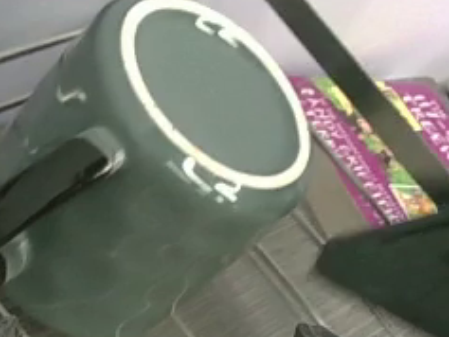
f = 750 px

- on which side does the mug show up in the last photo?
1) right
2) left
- 2)
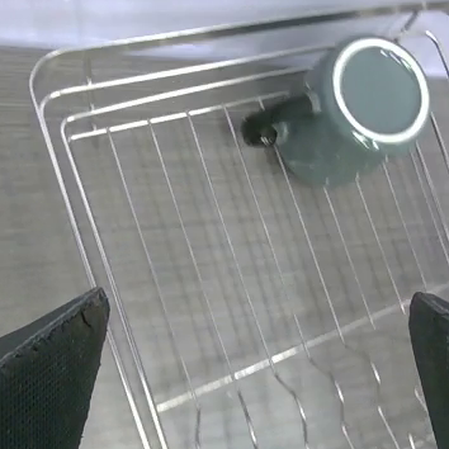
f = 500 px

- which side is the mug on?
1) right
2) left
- 1)
